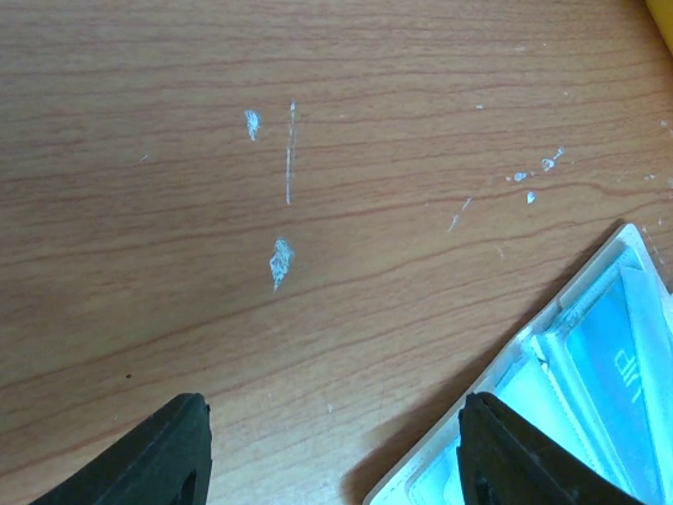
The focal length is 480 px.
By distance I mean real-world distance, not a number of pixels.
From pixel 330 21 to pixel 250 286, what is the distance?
8.3cm

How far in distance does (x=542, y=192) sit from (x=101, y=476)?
0.17 metres

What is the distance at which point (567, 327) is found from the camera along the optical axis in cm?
17.1

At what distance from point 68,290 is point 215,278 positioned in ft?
0.11

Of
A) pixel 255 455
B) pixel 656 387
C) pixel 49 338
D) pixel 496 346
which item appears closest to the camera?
pixel 49 338

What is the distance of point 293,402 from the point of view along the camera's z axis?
132mm

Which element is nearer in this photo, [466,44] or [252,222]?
[252,222]

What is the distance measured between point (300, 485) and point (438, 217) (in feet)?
0.30

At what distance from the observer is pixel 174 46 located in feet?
0.40

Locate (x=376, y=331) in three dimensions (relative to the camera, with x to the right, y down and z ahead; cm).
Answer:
(1.2, 2.4, 14.5)

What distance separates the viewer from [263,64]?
0.13 meters

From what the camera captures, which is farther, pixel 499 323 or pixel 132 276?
pixel 499 323

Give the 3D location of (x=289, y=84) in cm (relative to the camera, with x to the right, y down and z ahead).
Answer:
(-1.4, -4.8, 13.7)

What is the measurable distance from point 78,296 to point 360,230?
7.7cm

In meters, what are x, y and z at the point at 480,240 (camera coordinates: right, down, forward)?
(0.049, -0.004, 0.166)

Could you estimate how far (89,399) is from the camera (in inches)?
4.31

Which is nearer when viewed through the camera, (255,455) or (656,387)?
(255,455)

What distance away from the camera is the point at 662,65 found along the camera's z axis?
0.22m

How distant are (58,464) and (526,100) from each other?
185mm

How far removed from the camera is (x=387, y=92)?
0.15 meters

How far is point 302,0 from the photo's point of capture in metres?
0.14

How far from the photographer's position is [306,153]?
0.453 ft

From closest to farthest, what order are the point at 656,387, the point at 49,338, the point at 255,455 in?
the point at 49,338 < the point at 255,455 < the point at 656,387
